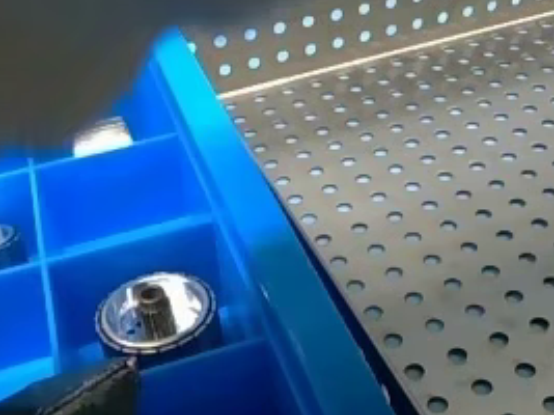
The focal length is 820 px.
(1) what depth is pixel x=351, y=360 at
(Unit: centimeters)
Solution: Around 17.1 centimeters.
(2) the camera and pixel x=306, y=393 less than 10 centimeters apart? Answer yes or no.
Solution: No
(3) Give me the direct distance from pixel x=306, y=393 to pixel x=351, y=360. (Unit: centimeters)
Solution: roughly 1.2 centimeters
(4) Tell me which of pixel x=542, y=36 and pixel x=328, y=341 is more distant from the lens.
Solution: Pixel x=542, y=36 is more distant.
